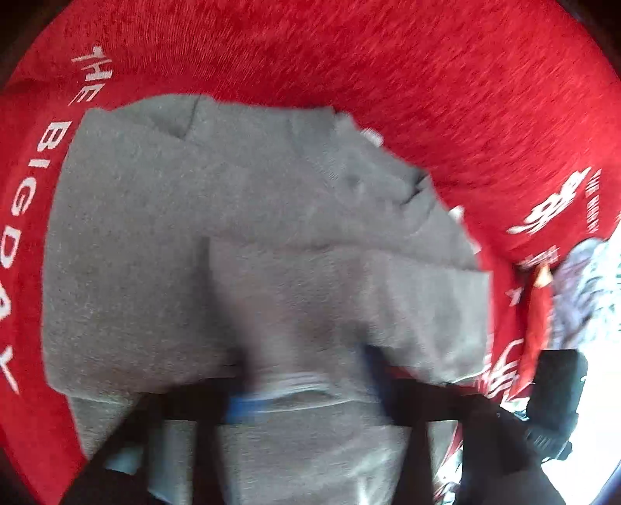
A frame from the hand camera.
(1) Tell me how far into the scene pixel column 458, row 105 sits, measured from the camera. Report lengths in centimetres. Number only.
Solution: 13.4
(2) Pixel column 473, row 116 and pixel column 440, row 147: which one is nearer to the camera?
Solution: pixel column 473, row 116
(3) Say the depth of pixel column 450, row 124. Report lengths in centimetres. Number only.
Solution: 15.7
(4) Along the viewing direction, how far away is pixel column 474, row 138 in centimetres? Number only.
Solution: 16.3
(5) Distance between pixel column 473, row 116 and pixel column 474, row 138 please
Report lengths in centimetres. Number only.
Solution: 2.9
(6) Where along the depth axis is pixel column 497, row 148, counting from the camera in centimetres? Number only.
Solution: 16.5
